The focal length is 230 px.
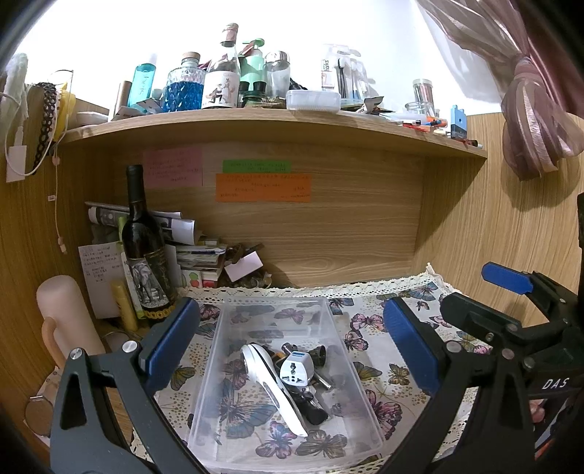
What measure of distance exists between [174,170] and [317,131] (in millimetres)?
316

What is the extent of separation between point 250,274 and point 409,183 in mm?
454

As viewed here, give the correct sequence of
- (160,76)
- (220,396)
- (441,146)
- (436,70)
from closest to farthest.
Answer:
(220,396) < (441,146) < (160,76) < (436,70)

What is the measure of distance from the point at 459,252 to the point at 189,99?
0.589 meters

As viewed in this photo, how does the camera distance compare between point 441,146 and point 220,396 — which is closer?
point 220,396

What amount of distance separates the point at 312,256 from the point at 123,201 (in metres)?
0.478

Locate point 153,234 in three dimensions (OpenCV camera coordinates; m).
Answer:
(-0.209, -0.001, 0.293)

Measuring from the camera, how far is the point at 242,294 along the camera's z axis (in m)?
0.408

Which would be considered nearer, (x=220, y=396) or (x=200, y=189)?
(x=220, y=396)

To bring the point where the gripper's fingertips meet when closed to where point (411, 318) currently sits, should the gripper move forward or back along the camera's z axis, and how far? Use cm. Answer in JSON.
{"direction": "back", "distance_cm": 4.5}

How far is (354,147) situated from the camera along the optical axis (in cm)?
46.7

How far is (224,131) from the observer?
1.015 feet

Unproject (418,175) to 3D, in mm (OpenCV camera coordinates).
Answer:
(336, -159, 519)

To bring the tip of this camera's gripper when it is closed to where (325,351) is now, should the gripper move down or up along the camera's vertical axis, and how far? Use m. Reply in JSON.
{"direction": "down", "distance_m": 0.134}

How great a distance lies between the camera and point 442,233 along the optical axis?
0.465 meters

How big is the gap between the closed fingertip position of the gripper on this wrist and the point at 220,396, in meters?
0.215

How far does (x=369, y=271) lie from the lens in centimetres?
57.3

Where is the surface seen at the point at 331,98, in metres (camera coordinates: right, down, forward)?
(0.044, -0.155, 0.218)

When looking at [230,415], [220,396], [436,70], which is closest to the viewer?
[230,415]

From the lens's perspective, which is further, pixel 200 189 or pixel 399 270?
pixel 399 270

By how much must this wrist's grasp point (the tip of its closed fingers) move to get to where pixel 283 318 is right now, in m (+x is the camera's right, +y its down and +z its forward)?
(-0.014, 0.100, 0.218)

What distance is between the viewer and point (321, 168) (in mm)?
478

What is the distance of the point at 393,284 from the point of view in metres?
0.497

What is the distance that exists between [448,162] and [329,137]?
12.51 inches

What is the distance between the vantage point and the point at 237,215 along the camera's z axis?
47.8cm

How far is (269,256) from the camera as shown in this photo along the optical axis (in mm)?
515

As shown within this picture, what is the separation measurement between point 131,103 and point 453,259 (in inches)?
29.06
